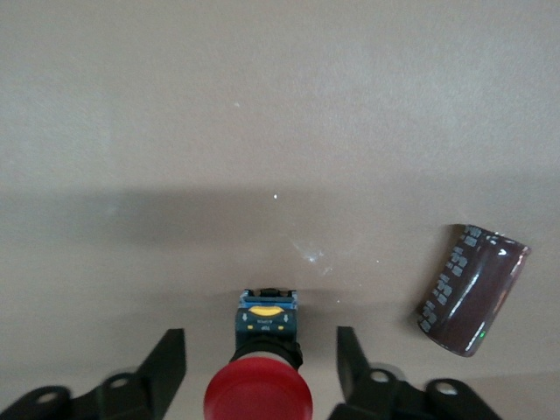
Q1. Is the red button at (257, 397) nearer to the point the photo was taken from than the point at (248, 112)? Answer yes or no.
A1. yes

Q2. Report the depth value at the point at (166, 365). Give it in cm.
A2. Close to 13 cm.

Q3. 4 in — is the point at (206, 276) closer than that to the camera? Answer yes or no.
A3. no

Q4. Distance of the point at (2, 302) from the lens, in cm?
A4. It's roughly 19 cm from the lens.

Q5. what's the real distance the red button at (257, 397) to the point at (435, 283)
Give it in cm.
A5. Close to 12 cm.

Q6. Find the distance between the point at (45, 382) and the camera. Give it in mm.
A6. Roughly 196 mm.

